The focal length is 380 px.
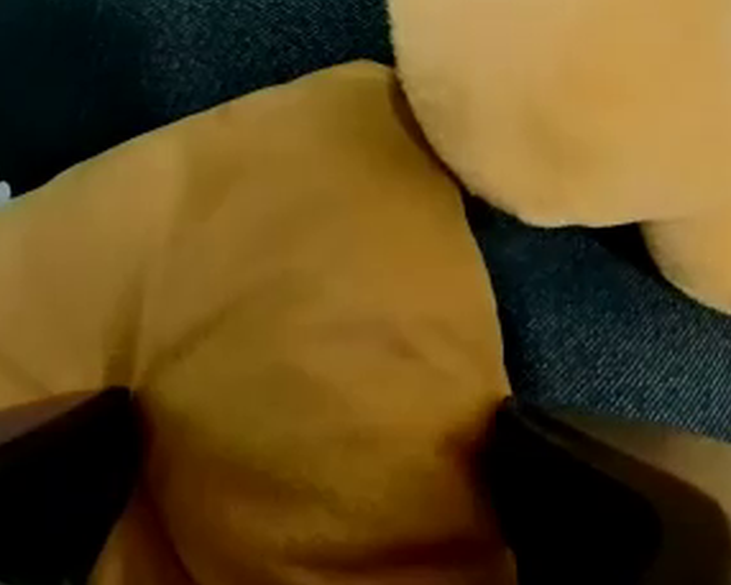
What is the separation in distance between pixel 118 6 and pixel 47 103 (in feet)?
0.267

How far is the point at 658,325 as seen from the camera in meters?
0.137

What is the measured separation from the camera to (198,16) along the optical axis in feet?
0.428

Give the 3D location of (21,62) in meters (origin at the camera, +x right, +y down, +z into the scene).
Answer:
(-0.186, -0.119, 0.137)

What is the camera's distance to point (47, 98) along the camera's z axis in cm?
15.5

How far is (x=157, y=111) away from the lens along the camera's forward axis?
16.5 cm

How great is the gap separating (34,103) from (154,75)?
0.289 ft

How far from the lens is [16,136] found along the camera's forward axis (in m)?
0.173

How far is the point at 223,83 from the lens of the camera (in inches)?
6.12

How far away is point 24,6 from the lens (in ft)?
0.374

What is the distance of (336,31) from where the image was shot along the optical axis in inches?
5.48

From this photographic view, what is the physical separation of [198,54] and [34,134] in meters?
0.131

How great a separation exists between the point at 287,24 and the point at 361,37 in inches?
1.28

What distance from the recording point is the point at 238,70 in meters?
0.151

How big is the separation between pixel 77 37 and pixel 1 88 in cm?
7.5

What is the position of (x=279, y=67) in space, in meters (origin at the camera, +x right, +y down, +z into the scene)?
(-0.037, -0.100, 0.151)

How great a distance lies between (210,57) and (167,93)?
32 millimetres

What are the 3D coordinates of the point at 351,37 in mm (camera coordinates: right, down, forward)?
(-4, -107, 141)
